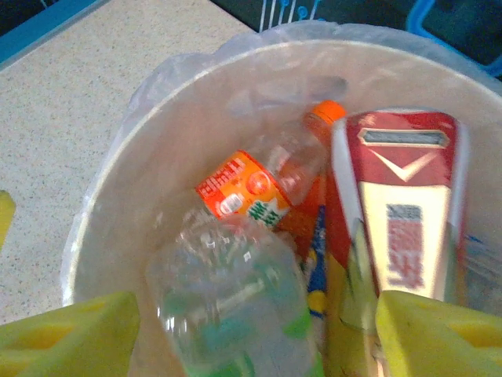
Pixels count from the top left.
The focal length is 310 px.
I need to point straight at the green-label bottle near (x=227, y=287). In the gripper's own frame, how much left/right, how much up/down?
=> 1.8cm left, 7.4cm down.
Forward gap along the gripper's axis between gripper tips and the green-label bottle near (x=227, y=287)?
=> 8.6cm.
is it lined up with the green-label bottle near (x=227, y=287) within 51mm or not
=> No.
